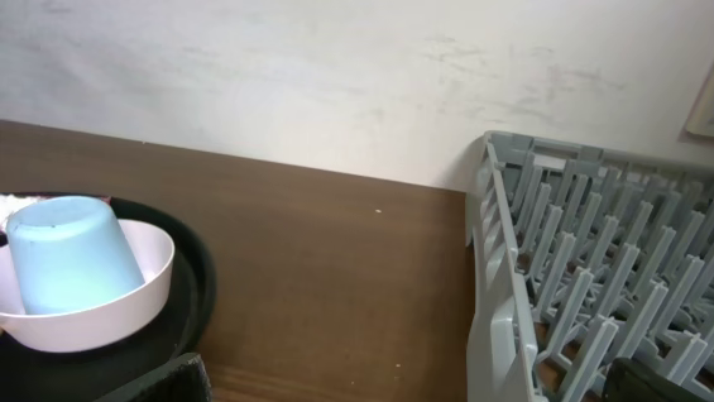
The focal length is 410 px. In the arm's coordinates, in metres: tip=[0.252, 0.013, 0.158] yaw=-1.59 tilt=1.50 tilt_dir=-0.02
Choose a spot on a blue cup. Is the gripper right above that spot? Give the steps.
Blue cup: pixel (77, 269)
Spot straight below the gripper: below the image
Offset right in the image ≈ -0.197 m
Offset up in the image ≈ 0.145 m
Image right, in the arm's axes = (cos(yaw), sin(yaw)) = (cos(-1.59), sin(-1.59)) = (-0.019, -1.000)
Image up, in the arm's axes = (-sin(yaw), cos(yaw)) = (1.000, -0.019)
Move = offset right × image right + offset up × image up = -0.197 × (-0.019, -1.000) + 0.145 × (1.000, -0.019) = (0.149, 0.194) m
Target = tip + move = (0.252, 0.013) + (0.149, 0.194) = (0.401, 0.207) m
Length of the move = √(0.149² + 0.194²) = 0.245 m
Lined up (within 0.02 m)? 0.245 ≥ 0.02, so no
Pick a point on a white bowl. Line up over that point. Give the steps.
White bowl: pixel (77, 330)
Spot straight below the gripper: below the image
Offset right in the image ≈ -0.194 m
Offset up in the image ≈ 0.128 m
Image right, in the arm's axes = (cos(yaw), sin(yaw)) = (cos(-1.59), sin(-1.59)) = (-0.019, -1.000)
Image up, in the arm's axes = (-sin(yaw), cos(yaw)) = (1.000, -0.019)
Move = offset right × image right + offset up × image up = -0.194 × (-0.019, -1.000) + 0.128 × (1.000, -0.019) = (0.132, 0.192) m
Target = tip + move = (0.252, 0.013) + (0.132, 0.192) = (0.384, 0.205) m
Length of the move = √(0.132² + 0.192²) = 0.233 m
Already lined up (within 0.02 m)? 0.233 ≥ 0.02, so no
